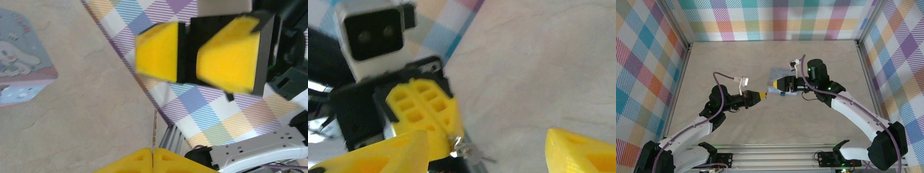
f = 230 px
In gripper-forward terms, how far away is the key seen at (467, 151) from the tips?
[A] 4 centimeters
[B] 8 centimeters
A
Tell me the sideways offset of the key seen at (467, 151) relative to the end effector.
1 centimeter to the left
